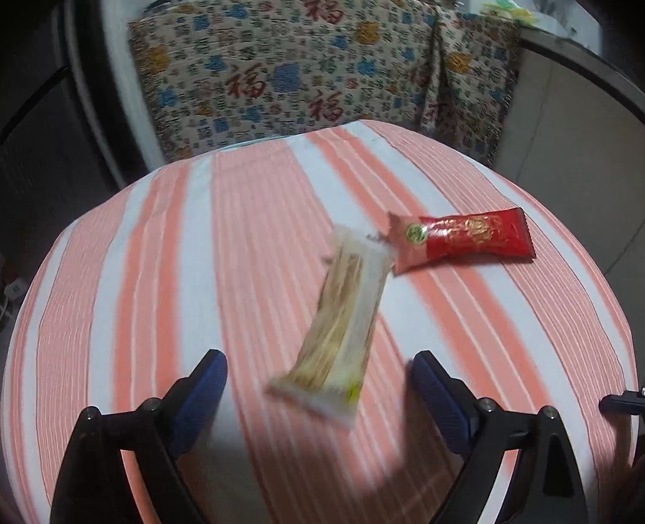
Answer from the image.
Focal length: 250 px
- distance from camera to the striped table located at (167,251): 16.1 cm
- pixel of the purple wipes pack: no purple wipes pack visible
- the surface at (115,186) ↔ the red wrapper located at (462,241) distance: 91.7 cm
